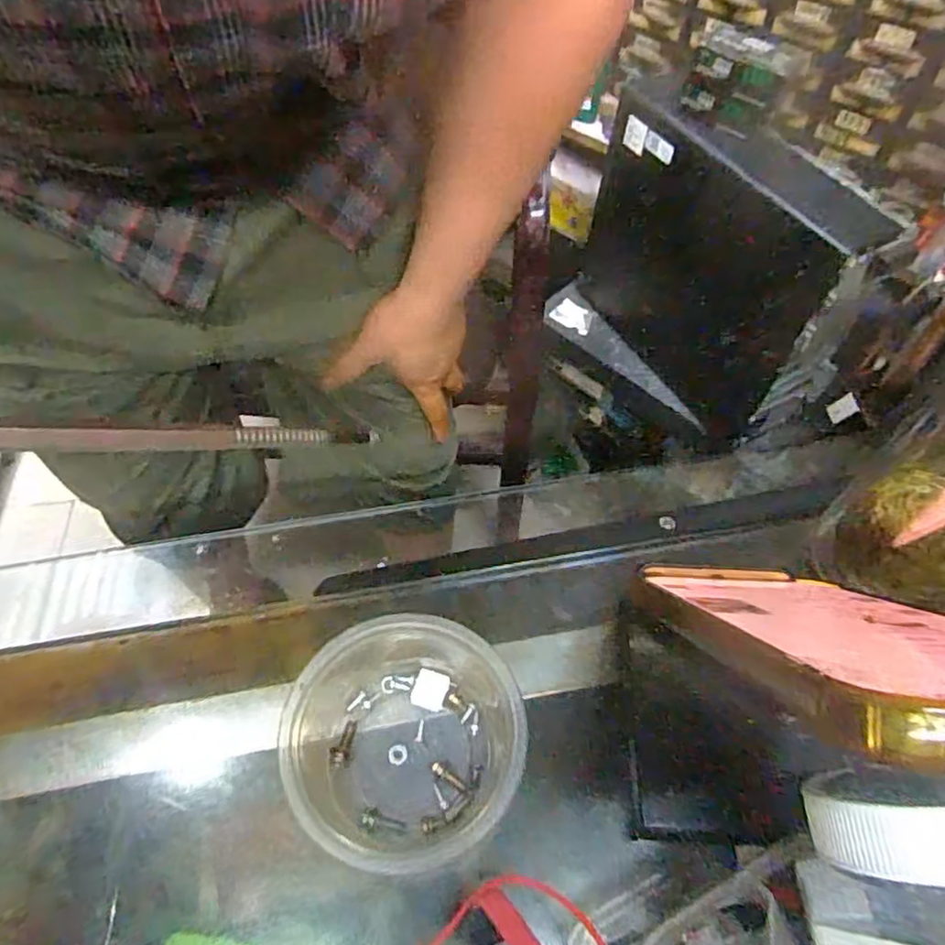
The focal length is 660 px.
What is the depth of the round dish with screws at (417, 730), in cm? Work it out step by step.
Endpoints: (402, 614), (402, 875)
Physical size ≈ 9.1 cm
Size in pixels = 875 - 614 = 261 px
Distance = focal length · physical size / size in pixels = 660 · 9.1 / 261 = 23.0 cm
